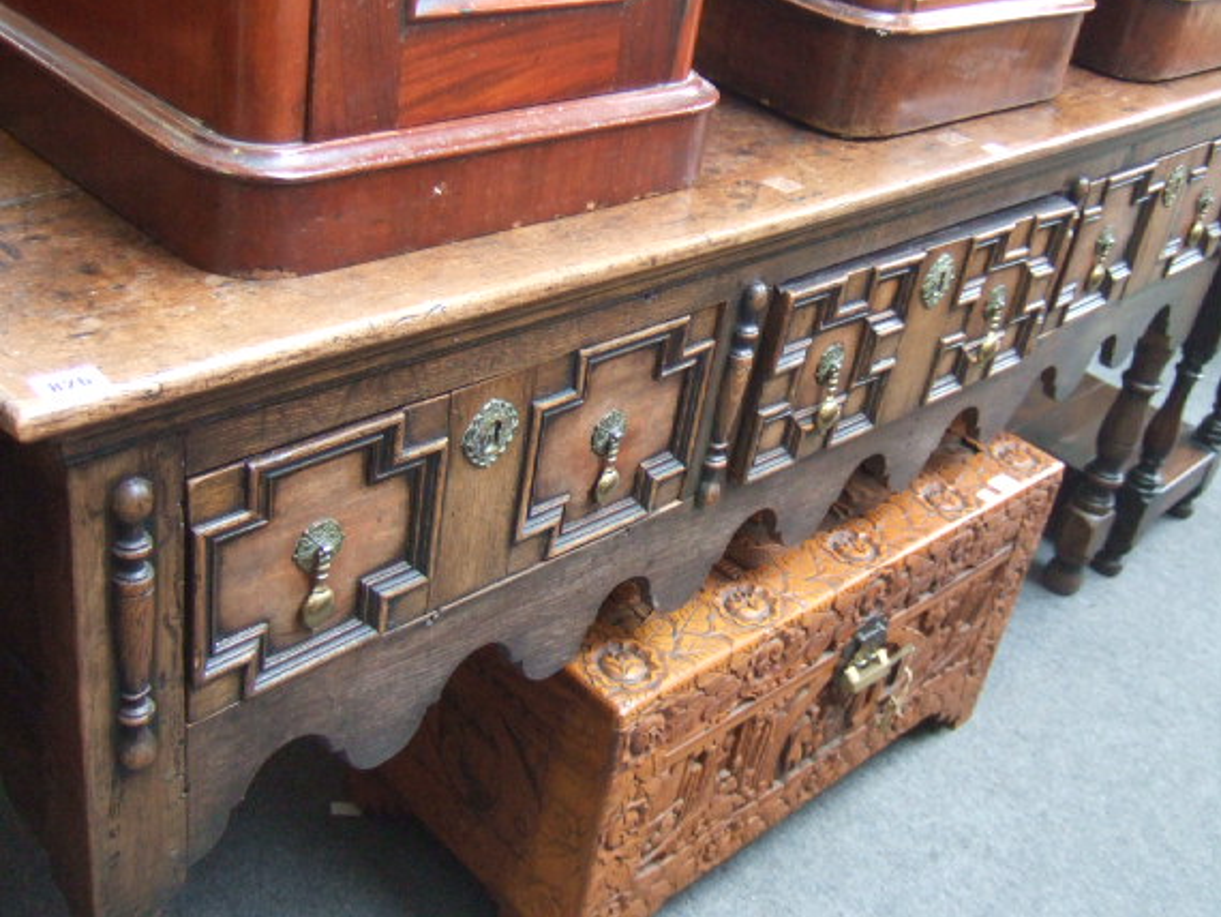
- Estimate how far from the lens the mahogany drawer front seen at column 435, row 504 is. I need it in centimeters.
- 161.9 cm
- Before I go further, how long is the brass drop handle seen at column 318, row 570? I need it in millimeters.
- 82 mm
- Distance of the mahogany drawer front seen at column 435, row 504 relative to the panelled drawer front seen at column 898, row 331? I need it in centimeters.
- 54.3 cm
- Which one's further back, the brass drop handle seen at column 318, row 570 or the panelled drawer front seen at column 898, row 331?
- the panelled drawer front
